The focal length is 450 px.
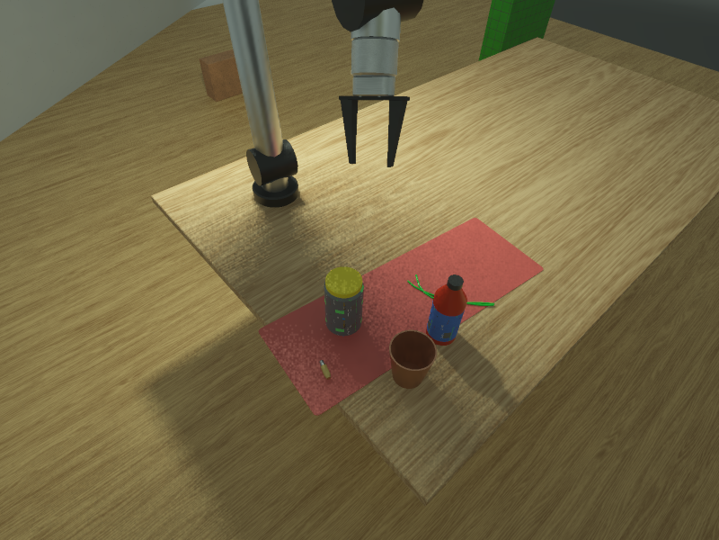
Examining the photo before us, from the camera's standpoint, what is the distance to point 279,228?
1203 millimetres

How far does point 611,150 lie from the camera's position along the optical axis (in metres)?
1.518

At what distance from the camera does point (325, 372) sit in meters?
0.894

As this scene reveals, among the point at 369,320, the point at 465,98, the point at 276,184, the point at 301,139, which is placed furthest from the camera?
the point at 465,98

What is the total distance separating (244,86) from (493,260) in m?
0.751

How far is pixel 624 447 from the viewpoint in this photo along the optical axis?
162.5 centimetres

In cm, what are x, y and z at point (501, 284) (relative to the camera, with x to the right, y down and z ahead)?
(34.7, 3.6, 108.6)

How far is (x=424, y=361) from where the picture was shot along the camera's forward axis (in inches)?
35.21

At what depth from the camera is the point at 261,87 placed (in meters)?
1.063

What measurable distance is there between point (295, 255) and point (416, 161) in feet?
1.828

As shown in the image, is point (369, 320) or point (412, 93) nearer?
point (369, 320)

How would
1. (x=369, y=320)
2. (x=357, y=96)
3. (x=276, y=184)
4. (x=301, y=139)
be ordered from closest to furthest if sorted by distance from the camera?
(x=357, y=96)
(x=369, y=320)
(x=276, y=184)
(x=301, y=139)

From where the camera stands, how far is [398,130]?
72.0 centimetres

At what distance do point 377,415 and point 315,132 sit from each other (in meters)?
1.036

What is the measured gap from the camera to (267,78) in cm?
106.4

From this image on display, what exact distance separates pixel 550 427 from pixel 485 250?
0.901 metres

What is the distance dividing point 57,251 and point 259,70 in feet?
5.787

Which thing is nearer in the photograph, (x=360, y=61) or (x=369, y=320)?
(x=360, y=61)

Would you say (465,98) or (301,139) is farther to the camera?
(465,98)

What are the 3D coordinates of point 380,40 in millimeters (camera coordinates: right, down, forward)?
(32, -344, 666)

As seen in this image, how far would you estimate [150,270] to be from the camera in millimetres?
2143

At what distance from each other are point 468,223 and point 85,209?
7.115 feet

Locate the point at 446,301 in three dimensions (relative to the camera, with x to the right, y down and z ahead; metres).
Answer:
(0.169, 0.062, 0.870)
